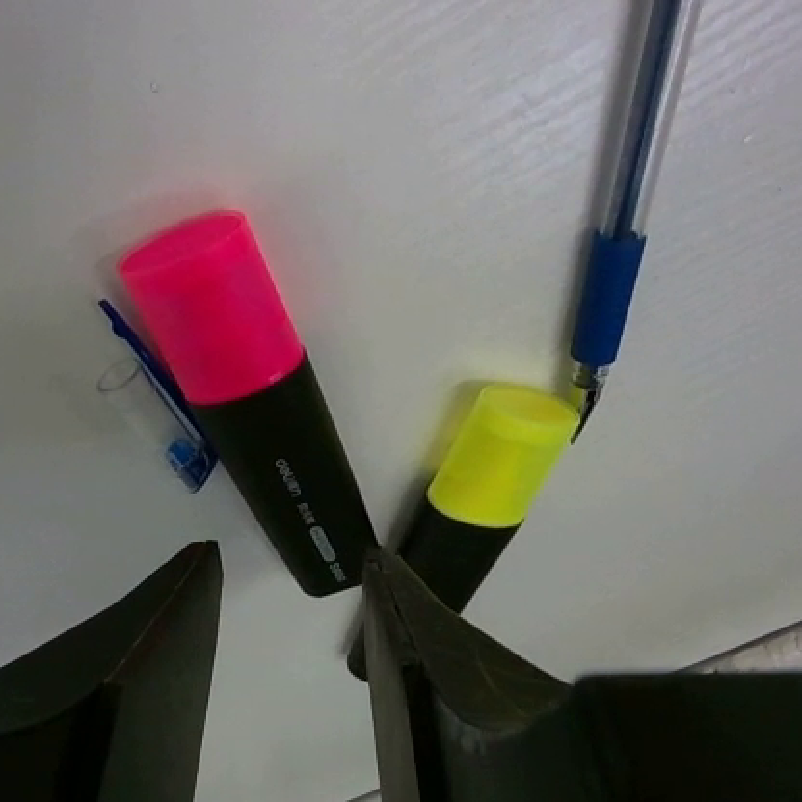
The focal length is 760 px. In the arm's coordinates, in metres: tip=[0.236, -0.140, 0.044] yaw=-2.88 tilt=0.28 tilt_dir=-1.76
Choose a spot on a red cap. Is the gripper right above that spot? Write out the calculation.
Red cap: at (199, 280)
Where the gripper would land: (273, 475)
Offset right in the image: about -0.013 m
Offset up in the image: about 0.048 m
Image right, in the arm's axes = (cos(yaw), sin(yaw)) = (cos(-2.88), sin(-2.88)) = (-0.966, -0.259)
Image up, in the arm's axes = (-sin(yaw), cos(yaw)) = (0.259, -0.966)
Move = offset right * image right + offset up * image up = -0.013 * (-0.966, -0.259) + 0.048 * (0.259, -0.966) = (0.025, -0.043) m
New position = tip + move = (0.236, -0.140) + (0.025, -0.043) = (0.261, -0.183) m
Length of the move = sqrt(0.025^2 + (-0.043)^2) = 0.050 m
Lined up (within 0.02 m)? 0.050 >= 0.02, so no
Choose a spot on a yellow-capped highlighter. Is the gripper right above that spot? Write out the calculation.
Yellow-capped highlighter: at (515, 432)
Where the gripper would land: (273, 475)
Offset right in the image: about 0.056 m
Offset up in the image: about 0.007 m
Image right, in the arm's axes = (cos(yaw), sin(yaw)) = (cos(-2.88), sin(-2.88)) = (-0.966, -0.259)
Image up, in the arm's axes = (-sin(yaw), cos(yaw)) = (0.259, -0.966)
Move = offset right * image right + offset up * image up = 0.056 * (-0.966, -0.259) + 0.007 * (0.259, -0.966) = (-0.052, -0.021) m
New position = tip + move = (0.236, -0.140) + (-0.052, -0.021) = (0.184, -0.161) m
Length of the move = sqrt((-0.052)^2 + (-0.021)^2) = 0.056 m
Lined up (within 0.02 m)? 0.056 >= 0.02, so no
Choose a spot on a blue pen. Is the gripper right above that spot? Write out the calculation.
Blue pen: at (617, 241)
Where the gripper would land: (273, 475)
Offset right in the image: about 0.074 m
Offset up in the image: about 0.048 m
Image right, in the arm's axes = (cos(yaw), sin(yaw)) = (cos(-2.88), sin(-2.88)) = (-0.966, -0.259)
Image up, in the arm's axes = (-sin(yaw), cos(yaw)) = (0.259, -0.966)
Move = offset right * image right + offset up * image up = 0.074 * (-0.966, -0.259) + 0.048 * (0.259, -0.966) = (-0.059, -0.066) m
New position = tip + move = (0.236, -0.140) + (-0.059, -0.066) = (0.177, -0.206) m
Length of the move = sqrt((-0.059)^2 + (-0.066)^2) = 0.089 m
Lined up (within 0.02 m)? 0.089 >= 0.02, so no
